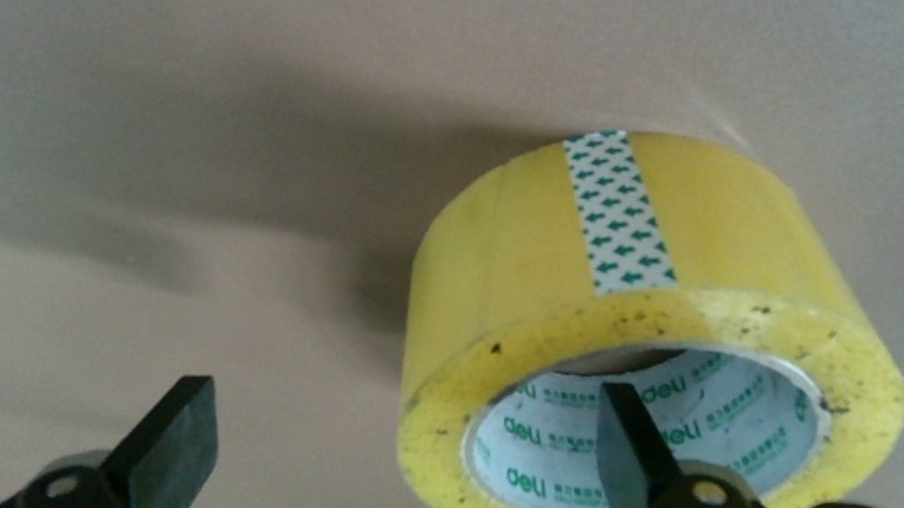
- Sideways distance, fingertips to the tape at pixel column 651, row 263?
1: 4.8 centimetres to the right 2: 4.8 centimetres to the left
- 1
- For pointing straight at the tape at pixel column 651, row 263, is the needed shift up or down in the camera frame?
1: up 2: down
- 1
- depth from camera for the tape at pixel column 651, row 263
1: 25.0 centimetres 2: 51.0 centimetres 3: 12.2 centimetres
- 3
